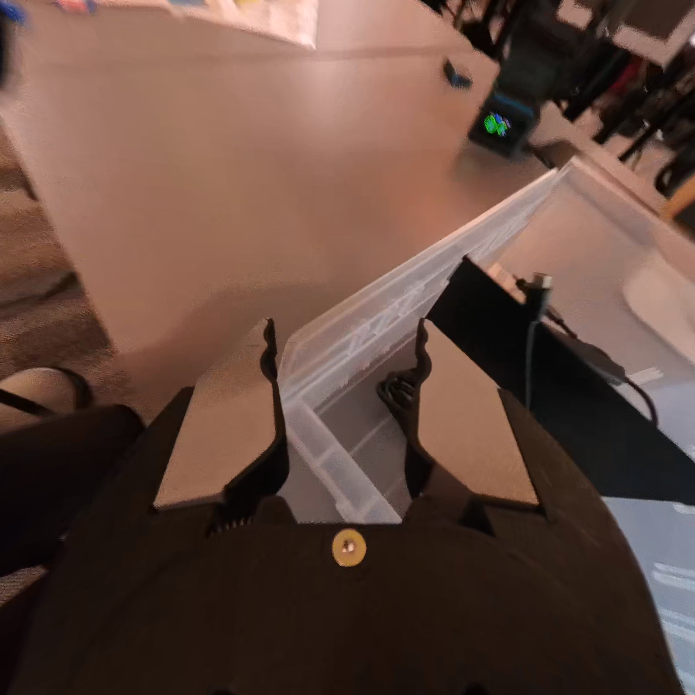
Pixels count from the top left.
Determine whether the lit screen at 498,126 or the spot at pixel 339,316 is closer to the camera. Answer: The spot at pixel 339,316
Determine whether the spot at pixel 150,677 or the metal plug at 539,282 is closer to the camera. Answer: The spot at pixel 150,677
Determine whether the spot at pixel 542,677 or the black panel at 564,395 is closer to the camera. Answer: The spot at pixel 542,677
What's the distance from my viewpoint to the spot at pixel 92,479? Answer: Roughly 0.209 m
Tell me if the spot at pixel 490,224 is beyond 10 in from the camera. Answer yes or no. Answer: No
